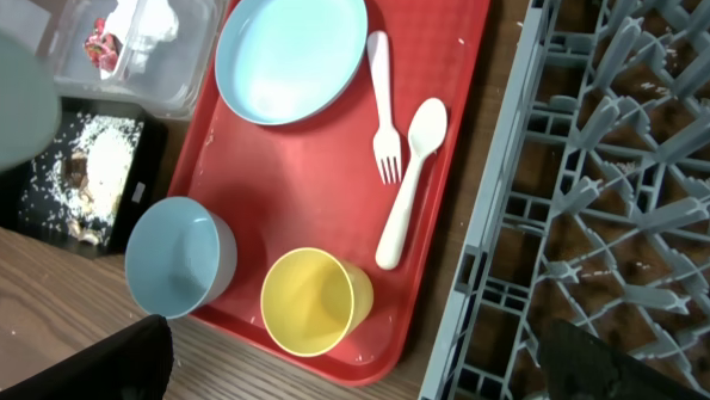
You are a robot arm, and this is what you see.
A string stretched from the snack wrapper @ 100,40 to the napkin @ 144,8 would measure 0.170 m.
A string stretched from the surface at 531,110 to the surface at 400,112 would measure 0.117 m.
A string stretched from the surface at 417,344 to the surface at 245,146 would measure 0.271 m.
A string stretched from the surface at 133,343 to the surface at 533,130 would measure 0.321 m.
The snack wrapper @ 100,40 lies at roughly 0.508 m from the camera.
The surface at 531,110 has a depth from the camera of 0.311 m.
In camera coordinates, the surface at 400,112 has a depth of 0.372 m.
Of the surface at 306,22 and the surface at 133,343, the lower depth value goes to the surface at 133,343.
